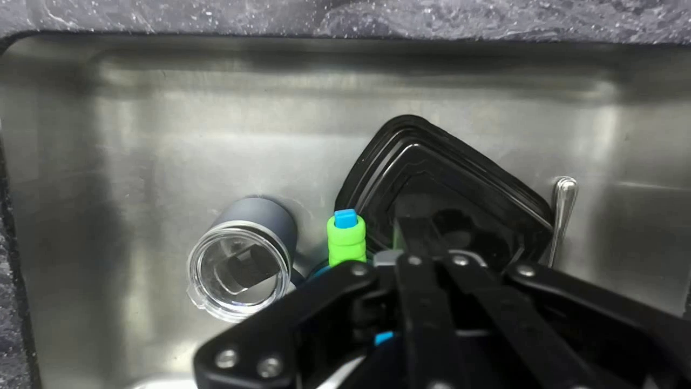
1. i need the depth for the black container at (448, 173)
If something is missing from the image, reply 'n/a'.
It's roughly 38.0 cm from the lens.
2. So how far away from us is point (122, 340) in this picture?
45.0 cm or so.
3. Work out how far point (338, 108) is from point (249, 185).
Best guess: 13.0 cm.
